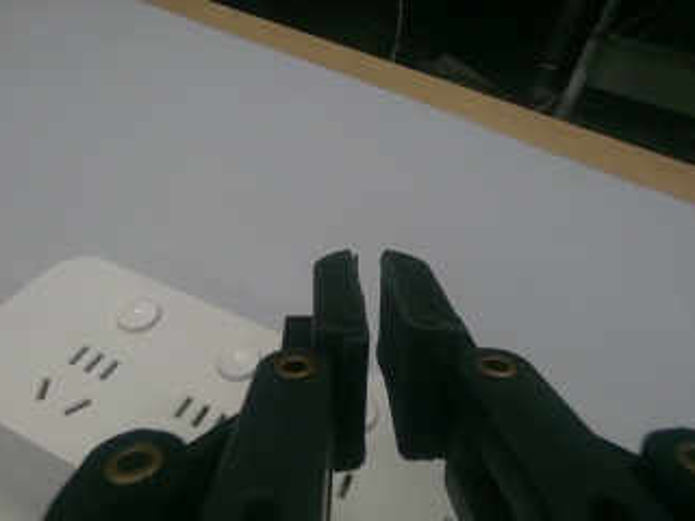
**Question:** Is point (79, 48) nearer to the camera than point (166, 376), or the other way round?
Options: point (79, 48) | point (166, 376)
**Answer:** point (166, 376)

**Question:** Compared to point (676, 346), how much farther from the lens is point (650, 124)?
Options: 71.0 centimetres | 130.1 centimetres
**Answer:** 130.1 centimetres

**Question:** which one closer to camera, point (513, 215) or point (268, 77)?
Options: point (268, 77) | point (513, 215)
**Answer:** point (513, 215)

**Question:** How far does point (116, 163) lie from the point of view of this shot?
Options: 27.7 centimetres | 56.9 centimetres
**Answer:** 27.7 centimetres

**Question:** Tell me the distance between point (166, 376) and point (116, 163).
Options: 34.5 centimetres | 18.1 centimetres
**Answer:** 18.1 centimetres

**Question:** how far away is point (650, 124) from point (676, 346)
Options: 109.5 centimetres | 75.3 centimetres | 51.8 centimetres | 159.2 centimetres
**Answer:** 159.2 centimetres

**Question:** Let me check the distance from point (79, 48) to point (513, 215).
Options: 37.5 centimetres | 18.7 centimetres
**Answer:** 37.5 centimetres

